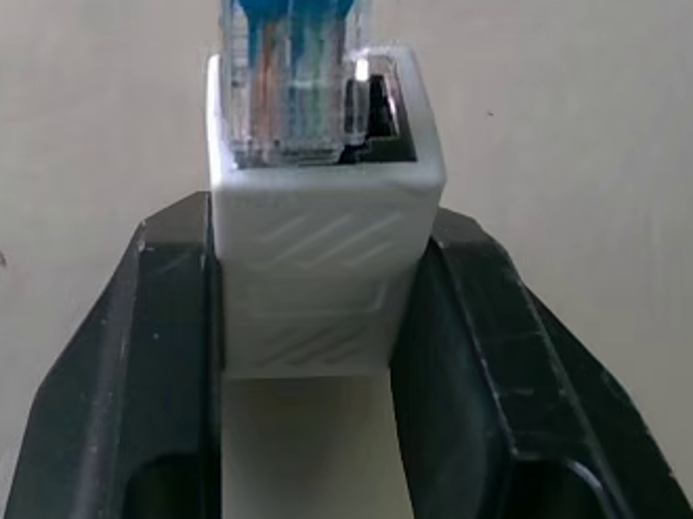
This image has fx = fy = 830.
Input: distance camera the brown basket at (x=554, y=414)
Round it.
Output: No brown basket in this image.
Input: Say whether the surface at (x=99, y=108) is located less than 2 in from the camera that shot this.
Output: Nope.
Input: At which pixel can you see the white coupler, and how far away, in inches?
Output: (x=322, y=261), 3 in
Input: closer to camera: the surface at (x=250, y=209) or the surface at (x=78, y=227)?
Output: The surface at (x=250, y=209).
